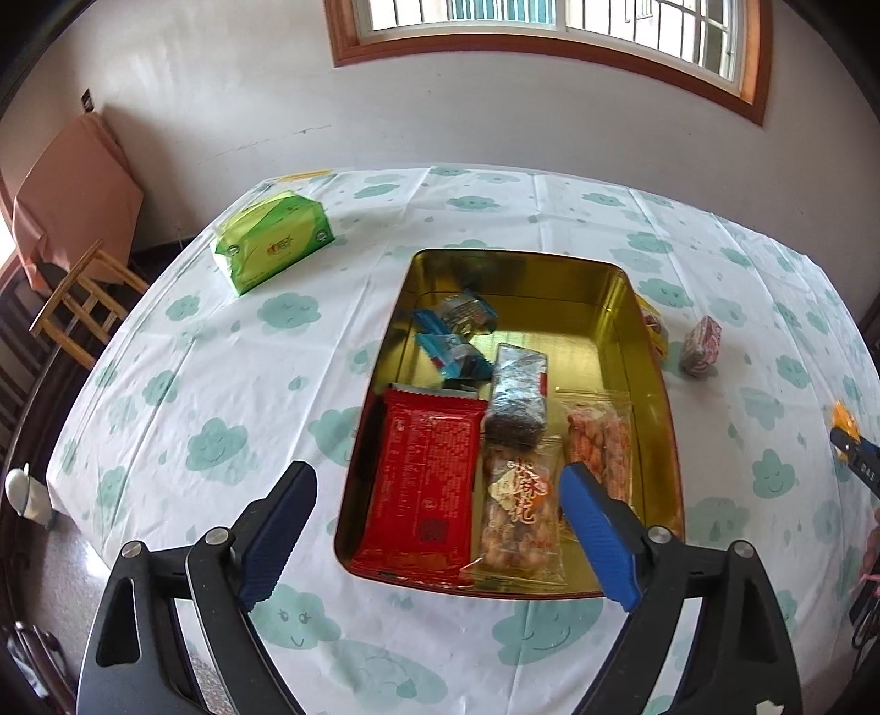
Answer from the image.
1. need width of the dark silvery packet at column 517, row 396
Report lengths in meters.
0.034
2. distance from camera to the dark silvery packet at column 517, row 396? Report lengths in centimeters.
19.9
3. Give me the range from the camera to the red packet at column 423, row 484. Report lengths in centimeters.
17.2
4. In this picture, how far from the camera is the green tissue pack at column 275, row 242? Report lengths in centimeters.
32.4
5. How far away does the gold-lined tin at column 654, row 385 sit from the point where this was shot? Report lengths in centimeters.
18.4
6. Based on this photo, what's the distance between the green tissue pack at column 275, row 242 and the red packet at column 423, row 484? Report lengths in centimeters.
30.6
